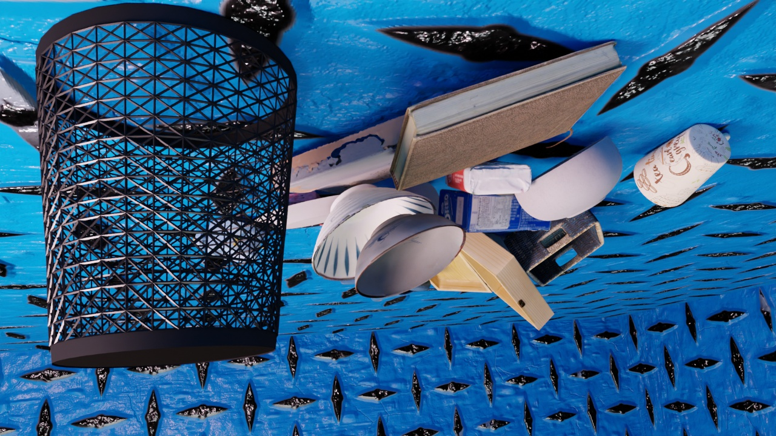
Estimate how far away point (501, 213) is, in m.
0.781
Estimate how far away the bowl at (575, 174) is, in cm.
70.0
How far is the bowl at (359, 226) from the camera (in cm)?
73.7
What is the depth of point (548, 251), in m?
0.947
